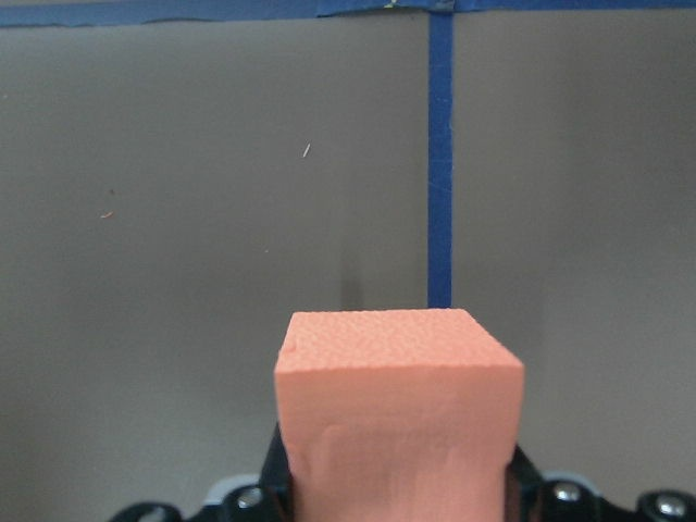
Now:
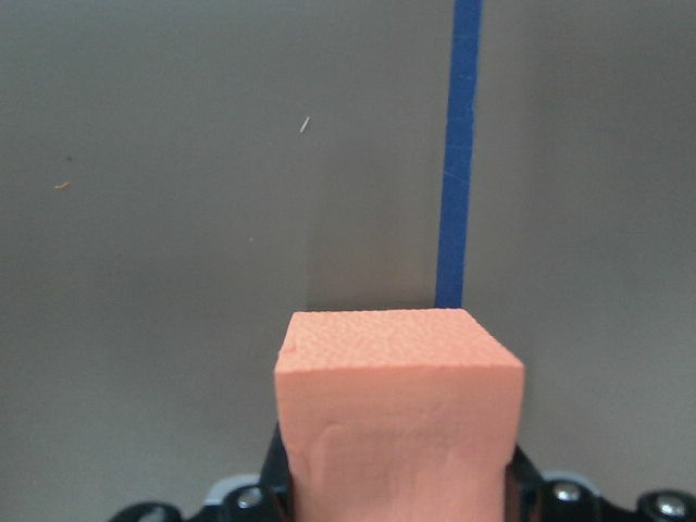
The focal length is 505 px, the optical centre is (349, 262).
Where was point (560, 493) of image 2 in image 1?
on the gripper
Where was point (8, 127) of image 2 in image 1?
[60, 169]
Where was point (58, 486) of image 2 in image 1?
[114, 469]
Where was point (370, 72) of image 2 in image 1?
[359, 101]
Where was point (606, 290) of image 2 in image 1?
[580, 279]
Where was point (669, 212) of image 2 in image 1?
[633, 206]
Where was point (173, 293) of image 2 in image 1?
[203, 300]
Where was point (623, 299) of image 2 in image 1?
[597, 286]
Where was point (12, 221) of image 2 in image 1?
[67, 246]
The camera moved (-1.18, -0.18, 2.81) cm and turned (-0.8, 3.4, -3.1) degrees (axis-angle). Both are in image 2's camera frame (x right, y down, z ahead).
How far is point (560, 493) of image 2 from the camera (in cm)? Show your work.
Same point in image 1: it moves with the camera, so can't triangulate
Estimated depth ~ 10.8 cm
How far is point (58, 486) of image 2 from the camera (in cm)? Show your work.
Same point in image 1: (114, 469)
Lens distortion: small
With the camera's turn undone = (114, 469) rotated by (0.8, -3.4, 3.1) degrees = (67, 453)
Shift in y = 453 - 486 = -33 px
Pixels from centre = 453 - 262 = 191 px
Depth = (focal length * move down - pixels from centre * move ahead) / shift = (505 * (-0.18) - 191 * 2.81) / (-33) = (-90.9 - 536.71) / (-33) = -627.61 / (-33) = 19.0 cm
